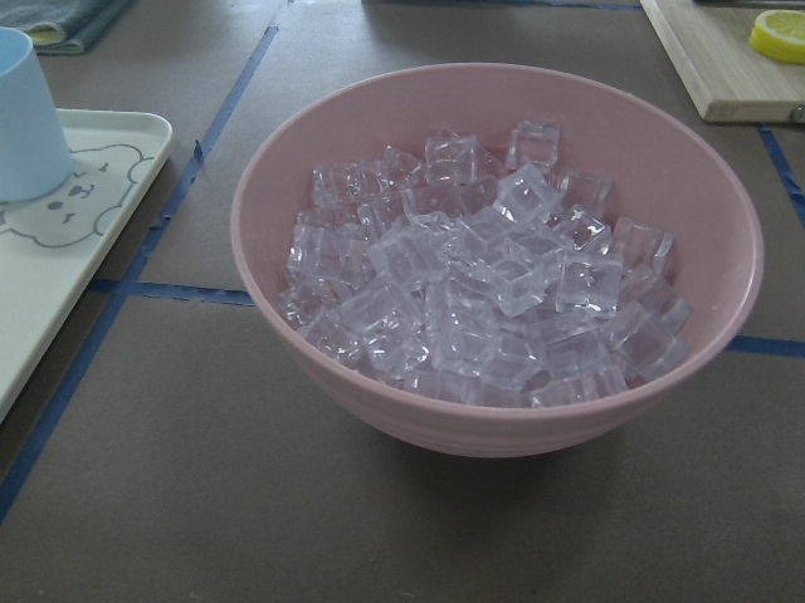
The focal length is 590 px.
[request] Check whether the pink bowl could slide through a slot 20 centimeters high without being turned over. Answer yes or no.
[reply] Yes.
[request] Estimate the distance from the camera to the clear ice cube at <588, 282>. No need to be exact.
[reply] Approximately 25 centimeters.
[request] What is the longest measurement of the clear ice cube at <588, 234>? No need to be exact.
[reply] Approximately 3 centimeters.
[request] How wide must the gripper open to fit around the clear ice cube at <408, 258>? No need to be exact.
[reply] Approximately 3 centimeters.
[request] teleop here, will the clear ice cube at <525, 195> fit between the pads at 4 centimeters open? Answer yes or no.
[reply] Yes.
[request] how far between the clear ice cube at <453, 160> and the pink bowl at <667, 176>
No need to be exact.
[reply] Approximately 10 centimeters.
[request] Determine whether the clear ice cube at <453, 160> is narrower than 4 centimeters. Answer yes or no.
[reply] Yes.
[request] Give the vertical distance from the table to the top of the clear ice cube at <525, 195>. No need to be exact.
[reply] Approximately 7 centimeters.
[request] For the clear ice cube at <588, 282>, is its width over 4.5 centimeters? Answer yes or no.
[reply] No.
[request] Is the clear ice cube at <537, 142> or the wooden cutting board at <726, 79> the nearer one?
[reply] The clear ice cube.
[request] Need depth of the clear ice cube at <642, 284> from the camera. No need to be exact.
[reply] Approximately 25 centimeters.
